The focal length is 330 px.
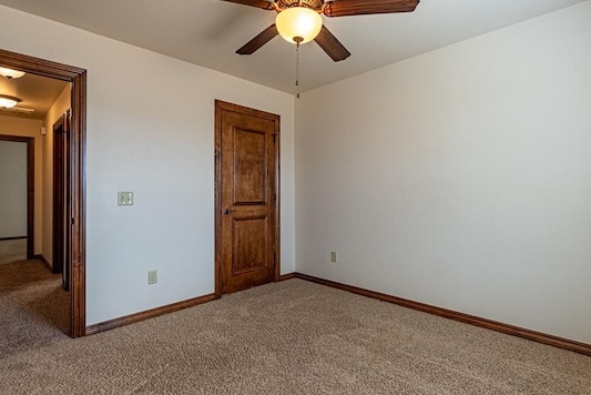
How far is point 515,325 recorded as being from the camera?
8.22 feet

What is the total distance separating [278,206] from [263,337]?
1.85m

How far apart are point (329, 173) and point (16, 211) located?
789cm

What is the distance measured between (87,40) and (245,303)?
259 cm

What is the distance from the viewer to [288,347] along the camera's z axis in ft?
7.56

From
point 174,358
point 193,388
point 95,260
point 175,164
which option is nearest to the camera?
point 193,388

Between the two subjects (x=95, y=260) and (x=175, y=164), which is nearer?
(x=95, y=260)

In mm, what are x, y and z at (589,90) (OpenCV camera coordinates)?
(1935, -705, 2187)

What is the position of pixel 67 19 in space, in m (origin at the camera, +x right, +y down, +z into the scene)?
(-1.63, -1.27, 2.37)

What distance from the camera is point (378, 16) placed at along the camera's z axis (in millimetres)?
2334

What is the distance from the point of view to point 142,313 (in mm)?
2840

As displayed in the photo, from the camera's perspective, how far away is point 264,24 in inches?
97.1

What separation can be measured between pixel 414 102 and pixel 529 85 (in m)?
0.89

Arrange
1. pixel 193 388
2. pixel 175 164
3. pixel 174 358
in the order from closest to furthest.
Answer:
1. pixel 193 388
2. pixel 174 358
3. pixel 175 164

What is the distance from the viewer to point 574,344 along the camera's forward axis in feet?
7.39

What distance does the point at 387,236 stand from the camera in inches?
130

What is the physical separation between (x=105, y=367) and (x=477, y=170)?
9.81ft

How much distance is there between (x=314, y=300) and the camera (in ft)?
11.0

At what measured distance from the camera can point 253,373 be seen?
197cm

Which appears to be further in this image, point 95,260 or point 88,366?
point 95,260

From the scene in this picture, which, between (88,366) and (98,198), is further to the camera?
(98,198)

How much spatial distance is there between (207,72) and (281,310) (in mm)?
2423

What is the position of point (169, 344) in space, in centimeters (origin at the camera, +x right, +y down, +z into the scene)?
(-89, 104, 235)
